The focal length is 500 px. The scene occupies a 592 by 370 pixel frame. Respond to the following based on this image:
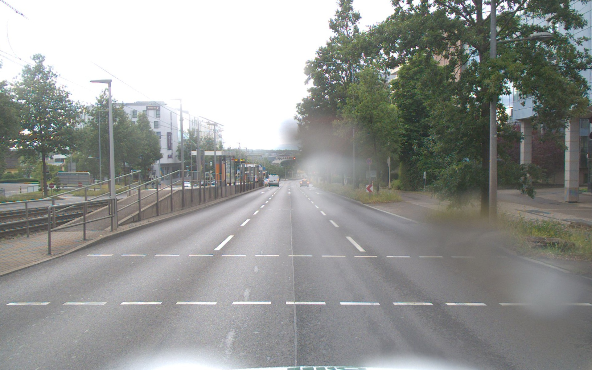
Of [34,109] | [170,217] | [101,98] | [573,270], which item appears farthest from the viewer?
[101,98]

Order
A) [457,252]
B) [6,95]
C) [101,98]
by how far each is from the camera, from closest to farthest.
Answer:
[457,252] < [6,95] < [101,98]

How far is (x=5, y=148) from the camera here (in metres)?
41.2

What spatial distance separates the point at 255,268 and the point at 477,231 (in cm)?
745

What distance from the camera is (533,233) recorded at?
13.4m

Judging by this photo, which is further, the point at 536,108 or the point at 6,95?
the point at 6,95

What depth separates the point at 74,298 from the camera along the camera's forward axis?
657 centimetres

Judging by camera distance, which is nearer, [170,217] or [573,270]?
[573,270]

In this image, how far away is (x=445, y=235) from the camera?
1465 cm

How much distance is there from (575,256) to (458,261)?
2.94 m

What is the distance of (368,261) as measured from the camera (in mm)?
9870

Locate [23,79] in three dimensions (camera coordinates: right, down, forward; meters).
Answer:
(-28.11, -9.93, 50.54)

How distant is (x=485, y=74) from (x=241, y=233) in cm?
807

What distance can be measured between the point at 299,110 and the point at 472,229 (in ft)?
114

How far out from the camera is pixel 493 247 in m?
12.0

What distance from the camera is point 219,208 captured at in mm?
27494

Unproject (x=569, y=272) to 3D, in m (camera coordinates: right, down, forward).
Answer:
(4.71, 1.51, 8.72)

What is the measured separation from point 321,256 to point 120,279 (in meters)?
4.11

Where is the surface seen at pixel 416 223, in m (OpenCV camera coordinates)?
(4.40, 1.51, 18.98)

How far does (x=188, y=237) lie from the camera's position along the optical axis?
13.4 meters

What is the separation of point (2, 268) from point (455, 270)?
8052 mm

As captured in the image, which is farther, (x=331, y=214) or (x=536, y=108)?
(x=331, y=214)

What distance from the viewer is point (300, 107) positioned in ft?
154
